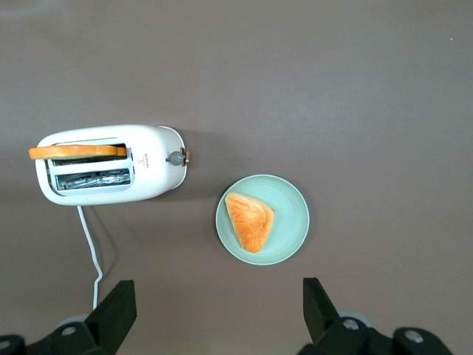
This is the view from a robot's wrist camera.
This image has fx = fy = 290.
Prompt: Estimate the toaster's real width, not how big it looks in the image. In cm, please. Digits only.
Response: 12.8

